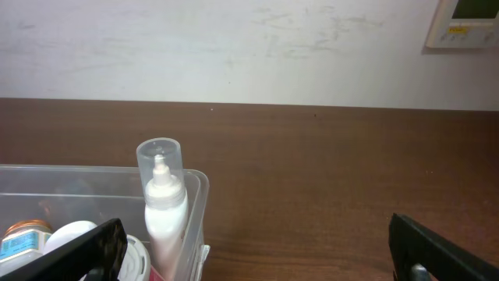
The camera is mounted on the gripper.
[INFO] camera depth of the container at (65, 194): 25 centimeters
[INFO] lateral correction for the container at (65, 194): Left
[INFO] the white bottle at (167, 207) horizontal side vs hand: Left
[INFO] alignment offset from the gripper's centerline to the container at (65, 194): 18 centimeters to the left, 8 centimeters down
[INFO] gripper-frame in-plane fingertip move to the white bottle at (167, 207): 6 centimeters to the left, 5 centimeters down
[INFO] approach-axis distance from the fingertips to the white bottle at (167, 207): 8 centimeters
